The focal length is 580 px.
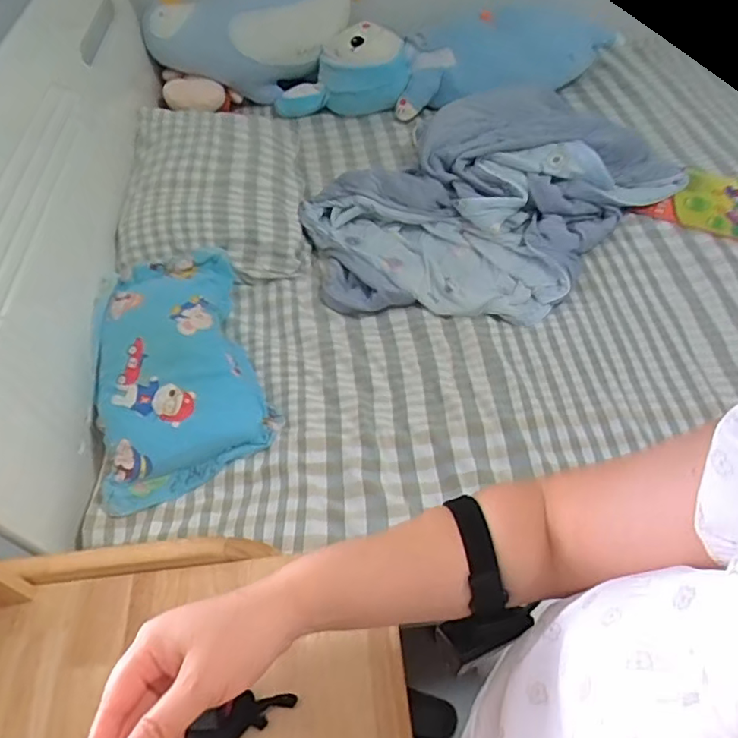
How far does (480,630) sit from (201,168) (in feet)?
3.945

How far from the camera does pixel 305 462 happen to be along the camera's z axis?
36.79 inches

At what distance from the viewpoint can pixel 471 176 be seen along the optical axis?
4.214 ft

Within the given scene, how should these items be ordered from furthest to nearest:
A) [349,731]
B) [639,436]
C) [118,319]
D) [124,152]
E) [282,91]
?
[282,91] > [124,152] > [118,319] > [639,436] > [349,731]

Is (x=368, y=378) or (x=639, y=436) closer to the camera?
(x=639, y=436)

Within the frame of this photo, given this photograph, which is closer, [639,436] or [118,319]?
[639,436]

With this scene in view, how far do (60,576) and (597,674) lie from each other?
1.977 ft

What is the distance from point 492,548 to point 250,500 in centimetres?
57.4

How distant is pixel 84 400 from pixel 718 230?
1.310m

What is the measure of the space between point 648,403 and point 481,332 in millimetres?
314

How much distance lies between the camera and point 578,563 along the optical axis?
0.382 m

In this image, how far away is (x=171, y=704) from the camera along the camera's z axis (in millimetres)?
317

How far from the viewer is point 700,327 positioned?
1071 millimetres

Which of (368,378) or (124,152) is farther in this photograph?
(124,152)

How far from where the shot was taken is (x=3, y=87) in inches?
46.48

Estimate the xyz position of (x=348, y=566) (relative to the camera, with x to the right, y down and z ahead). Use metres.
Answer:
(-0.013, 0.127, 0.370)

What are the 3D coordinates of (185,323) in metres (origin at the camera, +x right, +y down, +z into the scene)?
(-0.325, -0.080, 1.021)

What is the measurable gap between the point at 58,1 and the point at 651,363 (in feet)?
4.778

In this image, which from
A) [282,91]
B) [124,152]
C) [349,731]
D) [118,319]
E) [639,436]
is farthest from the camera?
[282,91]

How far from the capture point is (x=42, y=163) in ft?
3.228

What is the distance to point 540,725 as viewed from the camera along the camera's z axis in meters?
0.336

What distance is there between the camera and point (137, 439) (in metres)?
0.905

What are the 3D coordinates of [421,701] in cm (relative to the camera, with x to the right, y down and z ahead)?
(10.8, 68.9, 119.4)
